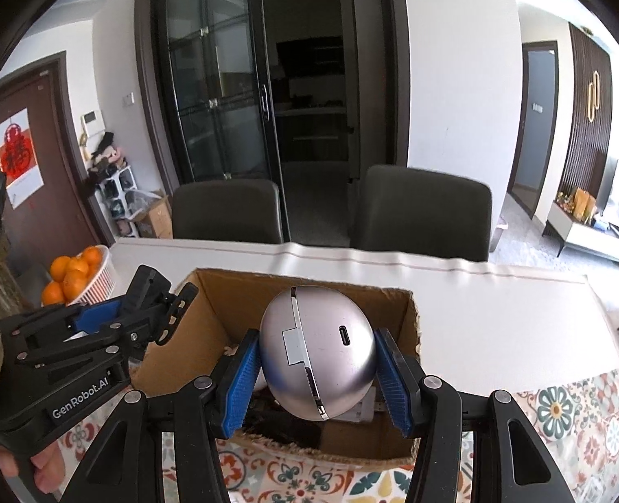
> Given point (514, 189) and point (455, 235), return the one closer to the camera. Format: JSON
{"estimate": "point (455, 235)"}
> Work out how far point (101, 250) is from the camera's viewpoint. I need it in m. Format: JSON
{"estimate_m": 0.51}
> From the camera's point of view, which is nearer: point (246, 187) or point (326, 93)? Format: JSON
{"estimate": "point (246, 187)"}
